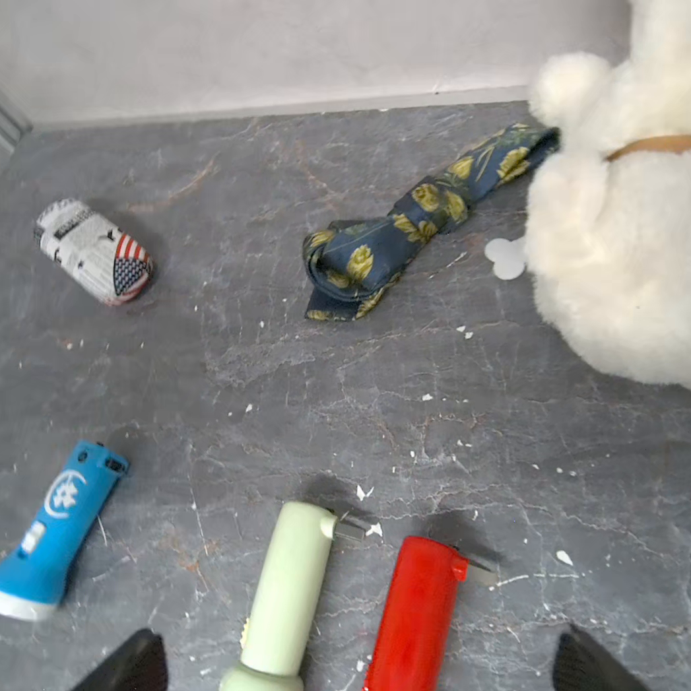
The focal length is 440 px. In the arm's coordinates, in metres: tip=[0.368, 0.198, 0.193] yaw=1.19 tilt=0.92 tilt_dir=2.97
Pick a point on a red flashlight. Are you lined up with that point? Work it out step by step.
Red flashlight: at (408, 637)
Where the gripper would land if lowered straight down: (445, 630)
Error right in the image ≈ -0.018 m
Error up in the image ≈ -0.004 m
Image right, in the arm's axes = (cos(yaw), sin(yaw)) = (cos(1.19), sin(1.19)) = (0.372, 0.928)
Image up, in the arm's axes = (-sin(yaw), cos(yaw)) = (-0.928, 0.372)
Move = error right × image right + error up × image up = -0.018 × (0.372, 0.928) + (-0.004) × (-0.928, 0.372) = (-0.003, -0.018) m
Goal = tip + move = (0.368, 0.198) + (-0.003, -0.018) = (0.365, 0.180) m
Distance to move = √((-0.003)² + (-0.018)²) = 0.018 m
Lined up (within 0.02 m)? 0.018 < 0.02, so yes
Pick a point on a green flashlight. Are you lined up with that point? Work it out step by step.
Green flashlight: at (284, 603)
Where the gripper would land if lowered straight down: (445, 630)
Error right in the image ≈ -0.089 m
Error up in the image ≈ 0.011 m
Image right, in the arm's axes = (cos(yaw), sin(yaw)) = (cos(1.19), sin(1.19)) = (0.372, 0.928)
Image up, in the arm's axes = (-sin(yaw), cos(yaw)) = (-0.928, 0.372)
Move = error right × image right + error up × image up = -0.089 × (0.372, 0.928) + 0.011 × (-0.928, 0.372) = (-0.043, -0.079) m
Goal = tip + move = (0.368, 0.198) + (-0.043, -0.079) = (0.325, 0.119) m
Distance to move = √((-0.043)² + (-0.079)²) = 0.090 m
Lined up (within 0.02 m)? 0.090 ≥ 0.02, so no
